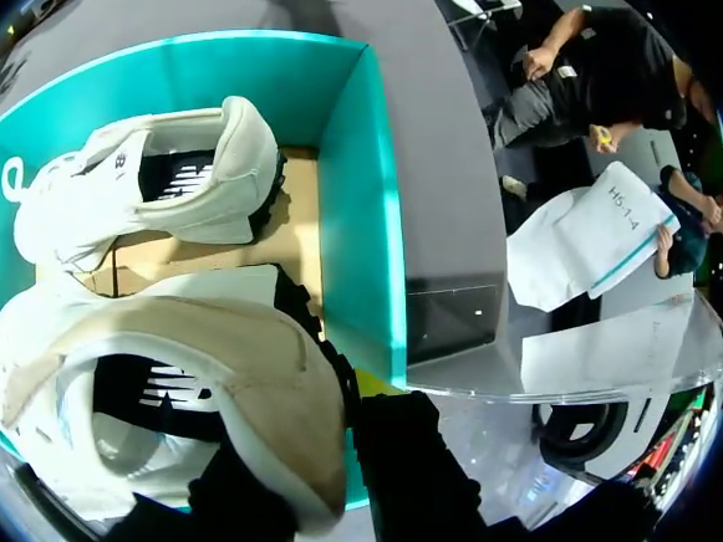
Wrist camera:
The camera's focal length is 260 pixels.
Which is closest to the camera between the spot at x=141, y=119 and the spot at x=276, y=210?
The spot at x=141, y=119.

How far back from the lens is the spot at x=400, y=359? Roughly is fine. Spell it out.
Thirteen centimetres.

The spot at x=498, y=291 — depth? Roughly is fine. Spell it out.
Thirty-five centimetres.

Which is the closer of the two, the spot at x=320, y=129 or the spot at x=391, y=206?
The spot at x=391, y=206.

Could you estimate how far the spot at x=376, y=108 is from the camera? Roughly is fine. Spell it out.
Twelve centimetres.

